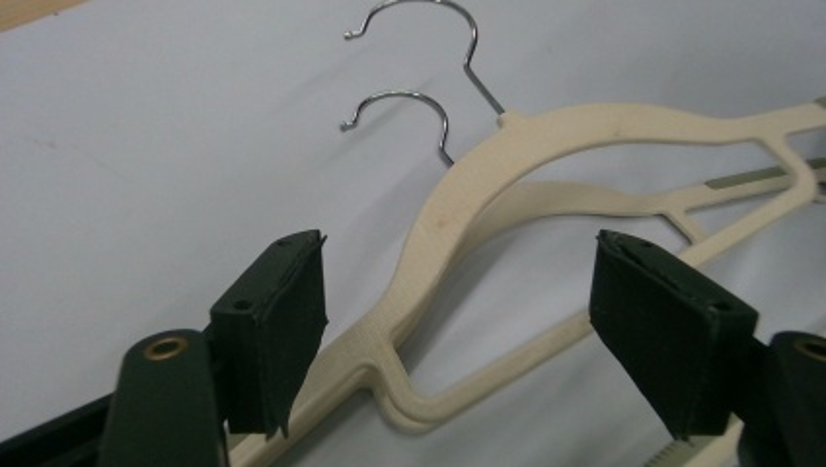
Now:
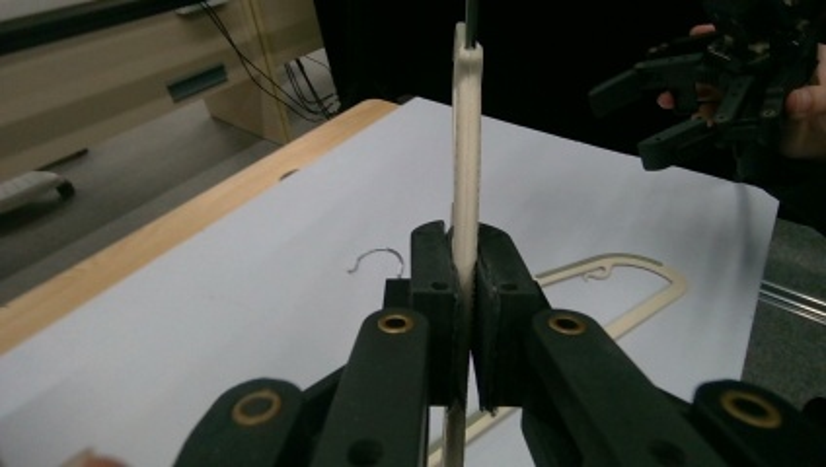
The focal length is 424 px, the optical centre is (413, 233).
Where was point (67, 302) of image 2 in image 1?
out of view
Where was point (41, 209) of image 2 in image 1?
out of view
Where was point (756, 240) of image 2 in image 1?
out of view
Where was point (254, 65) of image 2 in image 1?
out of view
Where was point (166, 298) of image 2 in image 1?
out of view
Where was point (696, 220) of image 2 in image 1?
out of view
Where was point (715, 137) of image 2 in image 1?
moved
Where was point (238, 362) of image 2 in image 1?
[80, 299]
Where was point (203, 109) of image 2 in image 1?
out of view
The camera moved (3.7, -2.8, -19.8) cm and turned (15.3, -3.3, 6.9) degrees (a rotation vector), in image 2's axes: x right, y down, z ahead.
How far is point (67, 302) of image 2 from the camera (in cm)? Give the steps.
In image 1: out of view, so can't triangulate
Estimated depth: about 42.5 cm
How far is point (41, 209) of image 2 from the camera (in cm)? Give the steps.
In image 1: out of view, so can't triangulate
Estimated depth: about 154.2 cm
